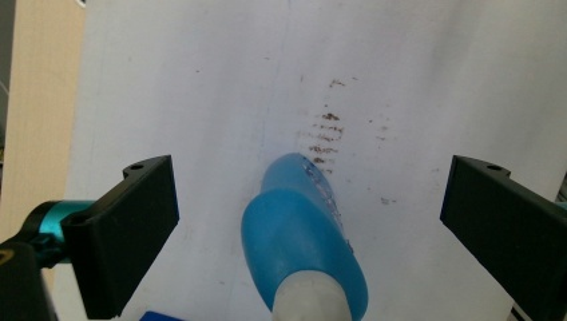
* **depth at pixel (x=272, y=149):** 0.297 m
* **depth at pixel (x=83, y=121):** 0.304 m
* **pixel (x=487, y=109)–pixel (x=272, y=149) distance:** 0.214 m
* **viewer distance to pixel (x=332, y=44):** 0.280 m
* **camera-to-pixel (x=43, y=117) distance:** 0.322 m
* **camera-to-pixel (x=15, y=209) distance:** 0.344 m
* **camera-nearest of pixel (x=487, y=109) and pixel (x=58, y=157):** pixel (x=487, y=109)
